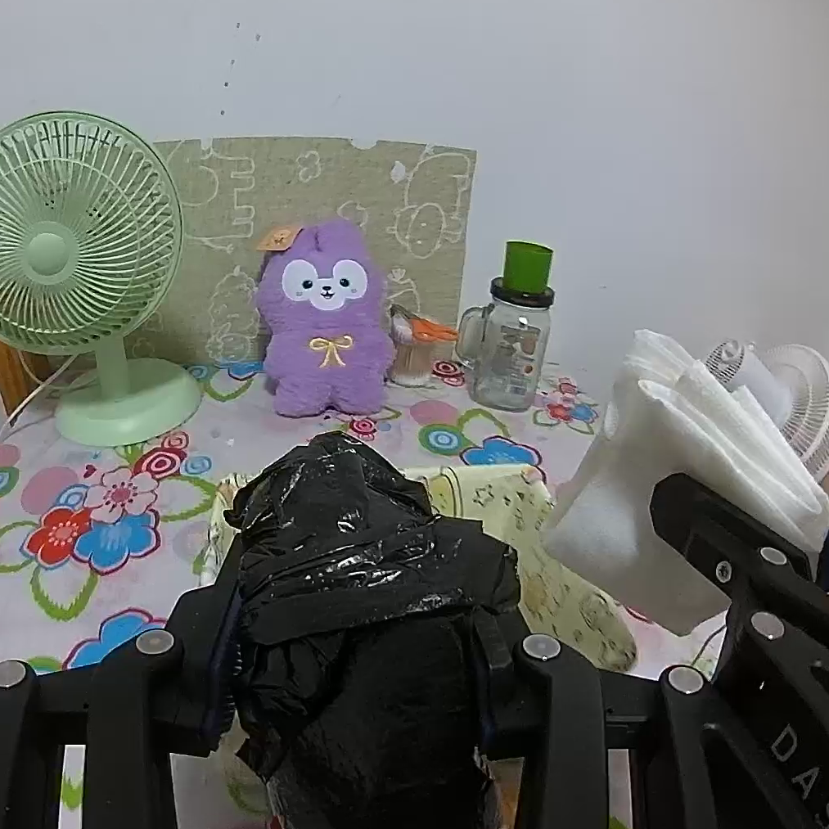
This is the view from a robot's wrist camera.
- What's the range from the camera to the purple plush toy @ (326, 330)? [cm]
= 50.5
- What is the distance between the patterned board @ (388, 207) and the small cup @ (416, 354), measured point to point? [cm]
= 18.1
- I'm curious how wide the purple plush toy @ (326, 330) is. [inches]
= 5.4
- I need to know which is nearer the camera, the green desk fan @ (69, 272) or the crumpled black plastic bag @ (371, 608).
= crumpled black plastic bag
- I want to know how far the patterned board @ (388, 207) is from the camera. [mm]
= 565
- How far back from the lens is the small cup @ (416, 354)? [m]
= 0.578
